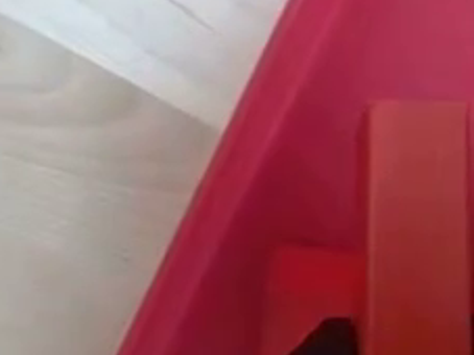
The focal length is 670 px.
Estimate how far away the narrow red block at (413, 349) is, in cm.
8.0
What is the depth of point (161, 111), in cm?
15.7
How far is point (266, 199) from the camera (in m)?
0.162
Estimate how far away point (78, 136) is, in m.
0.158
